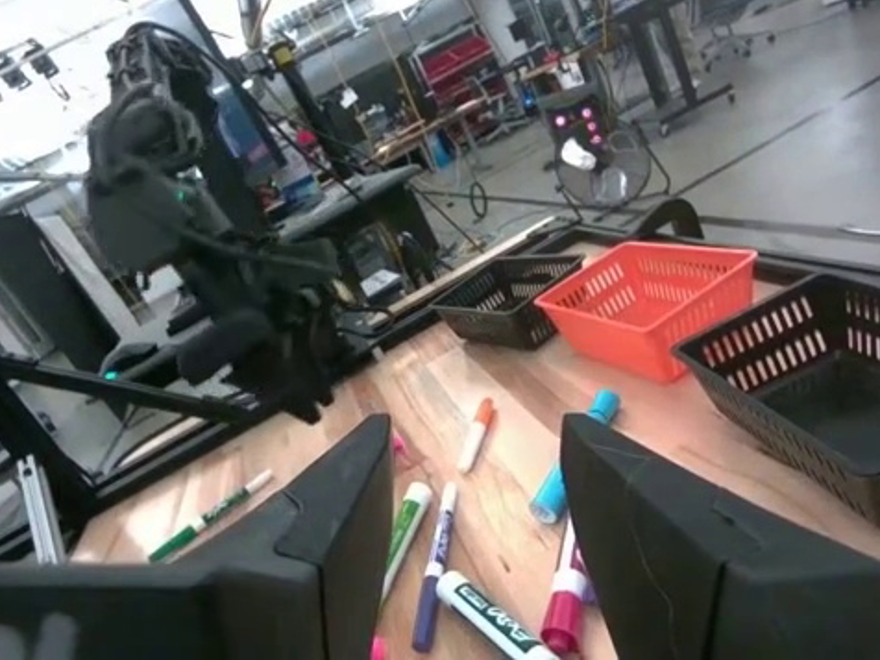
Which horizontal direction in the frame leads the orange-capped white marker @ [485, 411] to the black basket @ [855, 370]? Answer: Right.
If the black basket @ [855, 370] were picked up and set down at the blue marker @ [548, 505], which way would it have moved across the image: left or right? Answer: Left.
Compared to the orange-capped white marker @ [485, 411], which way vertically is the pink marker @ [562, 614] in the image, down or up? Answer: Down.
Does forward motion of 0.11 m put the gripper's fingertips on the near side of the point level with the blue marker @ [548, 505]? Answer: Yes.
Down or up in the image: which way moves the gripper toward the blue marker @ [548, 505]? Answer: Down.
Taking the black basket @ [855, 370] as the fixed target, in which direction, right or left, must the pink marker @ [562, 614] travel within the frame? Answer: Right.
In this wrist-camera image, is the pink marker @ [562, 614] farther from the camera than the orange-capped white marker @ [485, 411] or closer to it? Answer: Closer.
